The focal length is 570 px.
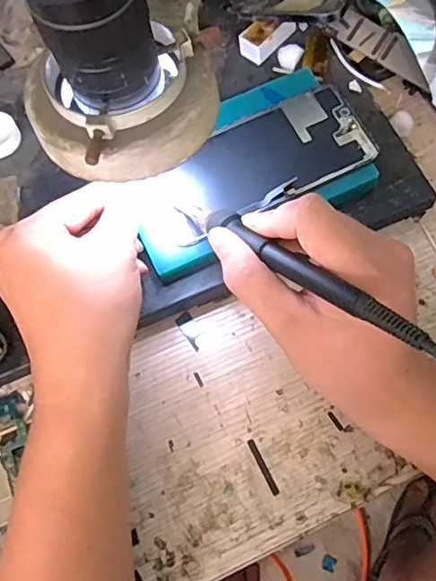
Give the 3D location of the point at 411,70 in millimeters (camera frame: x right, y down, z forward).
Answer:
(151, -172, 428)

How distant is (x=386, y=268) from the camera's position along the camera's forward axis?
28.0cm

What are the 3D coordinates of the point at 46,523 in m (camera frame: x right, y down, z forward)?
(-0.084, 0.114, 0.288)

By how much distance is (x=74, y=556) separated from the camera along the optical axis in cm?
28.4

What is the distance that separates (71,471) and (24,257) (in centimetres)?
11.5

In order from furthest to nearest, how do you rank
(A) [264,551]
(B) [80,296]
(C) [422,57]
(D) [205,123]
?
1. (C) [422,57]
2. (A) [264,551]
3. (B) [80,296]
4. (D) [205,123]

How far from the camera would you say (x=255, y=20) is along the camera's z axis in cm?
43.8

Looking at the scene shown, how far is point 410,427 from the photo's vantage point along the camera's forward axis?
0.998ft

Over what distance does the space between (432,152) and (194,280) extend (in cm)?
20.9

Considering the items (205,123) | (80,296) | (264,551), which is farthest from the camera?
(264,551)

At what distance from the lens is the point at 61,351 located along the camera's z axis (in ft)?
0.98

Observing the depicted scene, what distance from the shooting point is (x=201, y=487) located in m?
0.36

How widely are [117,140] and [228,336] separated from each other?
0.17m

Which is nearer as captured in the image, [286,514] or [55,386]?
[55,386]

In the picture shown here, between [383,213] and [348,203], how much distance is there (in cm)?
2.5

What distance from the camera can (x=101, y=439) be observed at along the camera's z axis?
0.30 metres

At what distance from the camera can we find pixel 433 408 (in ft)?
0.97

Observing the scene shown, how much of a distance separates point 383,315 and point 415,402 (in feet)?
0.23

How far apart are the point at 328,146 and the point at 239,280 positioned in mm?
145

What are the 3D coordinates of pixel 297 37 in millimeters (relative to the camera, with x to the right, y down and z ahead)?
(64, -203, 442)

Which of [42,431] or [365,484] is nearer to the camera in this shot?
[42,431]

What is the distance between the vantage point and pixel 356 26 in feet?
1.45
